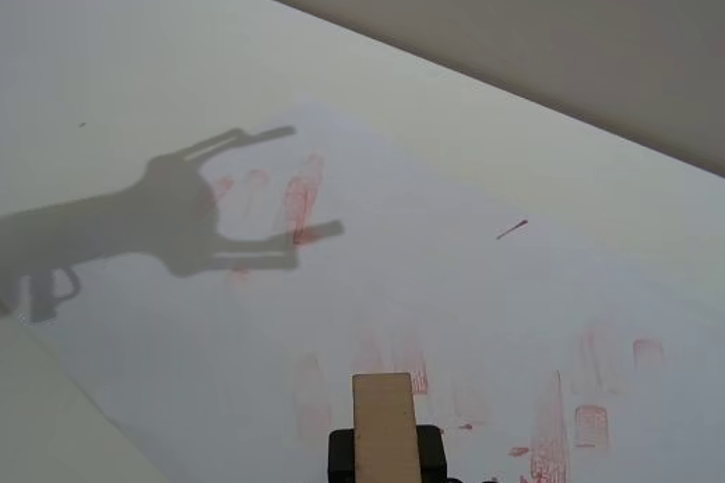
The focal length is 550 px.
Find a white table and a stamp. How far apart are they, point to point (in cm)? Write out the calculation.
White table: pixel (63, 80), depth ~ 37.0 cm
Stamp: pixel (386, 437), depth ~ 15.3 cm
Difference across the image ~ 28.5 cm
Depth difference = 37.0 - 15.3 = 21.7 cm
Total distance = sqrt(difference across the image**2 + depth difference**2) = sqrt(28.5**2 + 21.7**2) = 35.8 cm
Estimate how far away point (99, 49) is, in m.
0.398
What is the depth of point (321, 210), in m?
0.287
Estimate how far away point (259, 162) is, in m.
0.313
